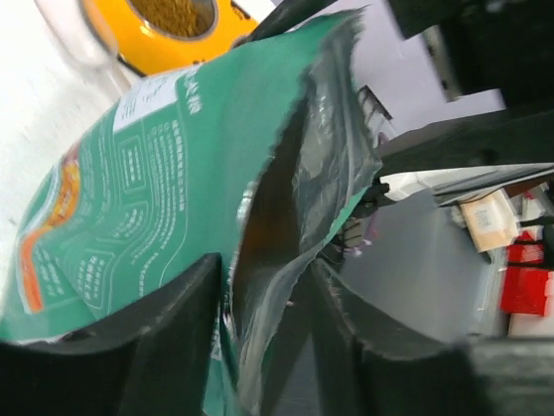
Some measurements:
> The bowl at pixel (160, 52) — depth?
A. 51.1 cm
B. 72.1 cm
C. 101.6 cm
A
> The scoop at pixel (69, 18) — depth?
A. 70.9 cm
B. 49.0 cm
B
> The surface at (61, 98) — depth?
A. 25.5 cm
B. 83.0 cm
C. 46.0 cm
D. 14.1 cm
C
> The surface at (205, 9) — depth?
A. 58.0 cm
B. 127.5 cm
A
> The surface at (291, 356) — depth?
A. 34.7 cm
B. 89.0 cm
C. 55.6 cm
C
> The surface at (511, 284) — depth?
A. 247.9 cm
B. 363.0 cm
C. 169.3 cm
A
